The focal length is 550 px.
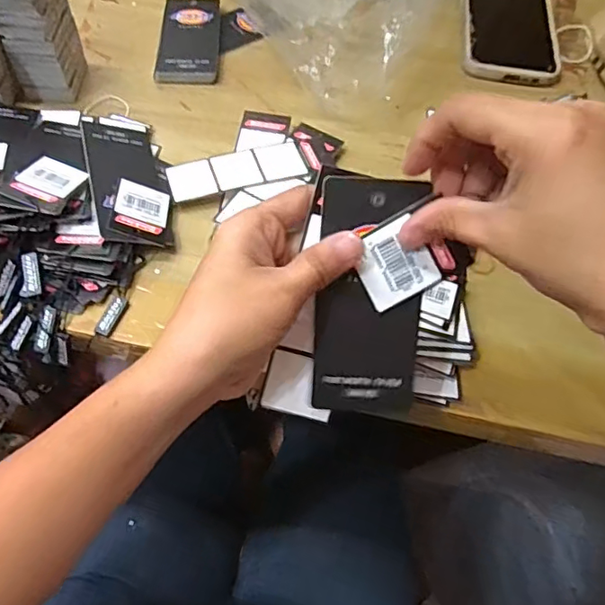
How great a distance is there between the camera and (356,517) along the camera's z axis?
0.482 meters

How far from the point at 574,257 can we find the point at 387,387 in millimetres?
102

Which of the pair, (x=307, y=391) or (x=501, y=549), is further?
(x=501, y=549)

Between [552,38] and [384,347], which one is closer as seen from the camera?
[384,347]

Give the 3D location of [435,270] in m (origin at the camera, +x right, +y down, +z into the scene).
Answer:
(0.060, -0.015, 0.261)

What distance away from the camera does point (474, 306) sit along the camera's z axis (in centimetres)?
36.8

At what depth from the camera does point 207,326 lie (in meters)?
0.217

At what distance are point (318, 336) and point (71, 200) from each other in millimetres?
188

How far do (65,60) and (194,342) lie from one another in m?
0.312

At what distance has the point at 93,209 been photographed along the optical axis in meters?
0.338

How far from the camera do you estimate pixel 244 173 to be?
1.274ft

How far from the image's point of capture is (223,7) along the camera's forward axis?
0.509 meters

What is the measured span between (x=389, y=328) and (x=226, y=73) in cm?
30.4

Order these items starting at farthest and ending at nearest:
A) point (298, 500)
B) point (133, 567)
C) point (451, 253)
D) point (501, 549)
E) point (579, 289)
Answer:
point (501, 549) > point (298, 500) > point (133, 567) > point (451, 253) > point (579, 289)

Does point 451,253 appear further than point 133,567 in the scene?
No

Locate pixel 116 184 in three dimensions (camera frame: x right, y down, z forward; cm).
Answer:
(-12.5, -7.9, 35.5)

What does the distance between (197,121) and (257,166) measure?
3.05 inches

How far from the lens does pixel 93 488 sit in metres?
0.233

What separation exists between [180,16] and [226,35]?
44mm

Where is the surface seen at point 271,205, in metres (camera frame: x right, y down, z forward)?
(-0.014, -0.043, 0.243)

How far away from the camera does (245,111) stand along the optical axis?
17.38 inches

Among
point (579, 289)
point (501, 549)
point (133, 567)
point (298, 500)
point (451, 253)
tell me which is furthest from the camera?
point (501, 549)

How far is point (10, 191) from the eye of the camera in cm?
31.8
